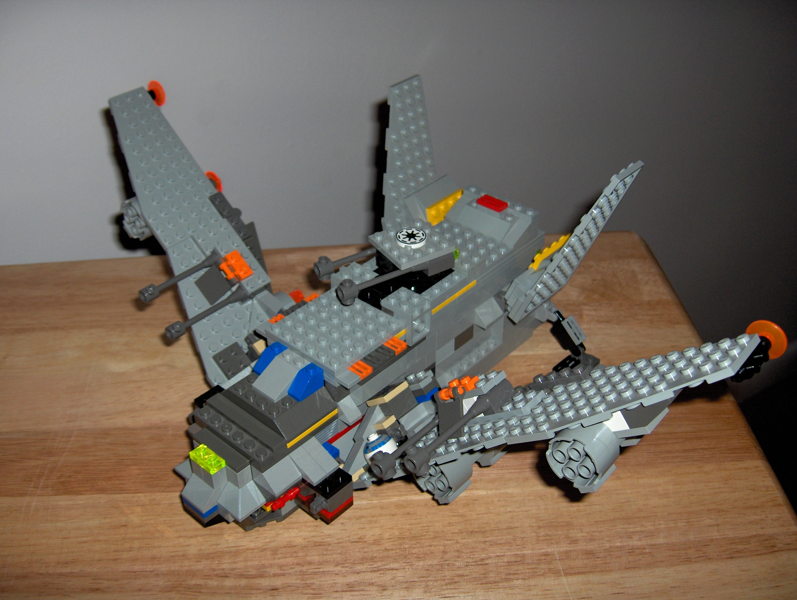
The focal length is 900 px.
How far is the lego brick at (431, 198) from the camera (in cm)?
53.1
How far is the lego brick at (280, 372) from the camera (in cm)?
42.1
